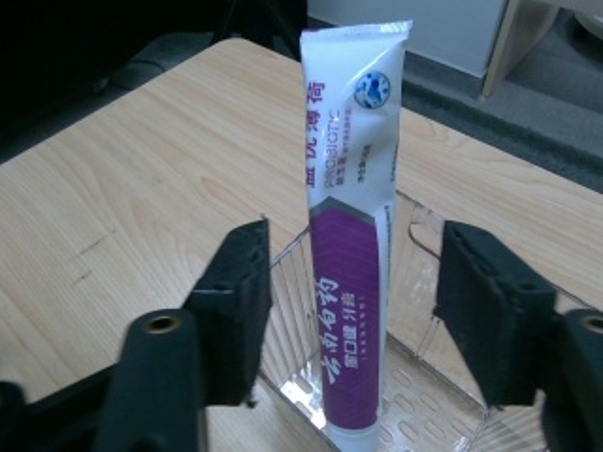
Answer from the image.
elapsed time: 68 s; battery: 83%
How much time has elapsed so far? 68 s
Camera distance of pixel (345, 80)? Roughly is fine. 0.13 meters from the camera.
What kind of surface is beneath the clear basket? It is on a light wood-grain tabletop.
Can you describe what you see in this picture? A purple and white toothpaste tube stands upright between two black gripper fingers, with a clear basket on a light wooden table behind and below it.
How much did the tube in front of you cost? Can't tell from the photo.
